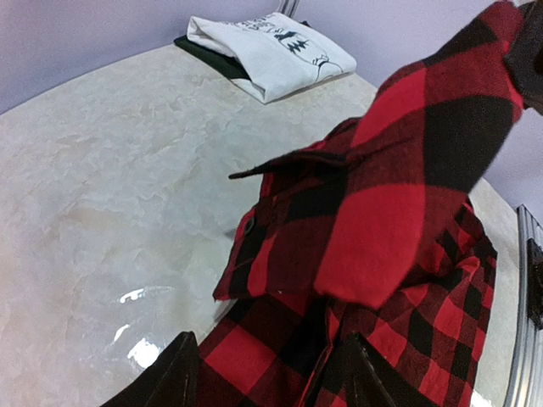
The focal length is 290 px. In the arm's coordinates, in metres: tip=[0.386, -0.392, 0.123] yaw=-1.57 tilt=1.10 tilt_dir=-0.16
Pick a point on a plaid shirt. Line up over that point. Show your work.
Plaid shirt: at (379, 205)
Going straight down, the gripper lands at: (222, 365)
Offset right in the picture ≈ 0.024 m
Offset up in the picture ≈ 0.038 m
Picture right, in the arm's axes = (cos(yaw), sin(yaw)) = (cos(-1.57), sin(-1.57)) = (0.001, -1.000)
Picture up, in the arm's axes = (-sin(yaw), cos(yaw)) = (1.000, 0.001)
Move = offset right × picture right + offset up × picture up = 0.024 × (0.001, -1.000) + 0.038 × (1.000, 0.001) = (0.038, -0.024) m
Target = tip + move = (0.386, -0.392) + (0.038, -0.024) = (0.424, -0.416) m
Distance to move = √(0.038² + (-0.024)²) = 0.045 m
Lined up to begin with (within 0.02 m)? 0.045 ≥ 0.02, so no
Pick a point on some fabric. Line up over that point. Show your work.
Fabric: at (300, 57)
Going straight down, the gripper lands at: (222, 365)
Offset right in the picture ≈ 0.077 m
Offset up in the picture ≈ 0.435 m
Picture right, in the arm's axes = (cos(yaw), sin(yaw)) = (cos(-1.57), sin(-1.57)) = (0.001, -1.000)
Picture up, in the arm's axes = (-sin(yaw), cos(yaw)) = (1.000, 0.001)
Move = offset right × picture right + offset up × picture up = 0.077 × (0.001, -1.000) + 0.435 × (1.000, 0.001) = (0.435, -0.077) m
Target = tip + move = (0.386, -0.392) + (0.435, -0.077) = (0.821, -0.469) m
Distance to move = √(0.435² + (-0.077)²) = 0.442 m
Lined up to begin with (within 0.02 m)? 0.442 ≥ 0.02, so no
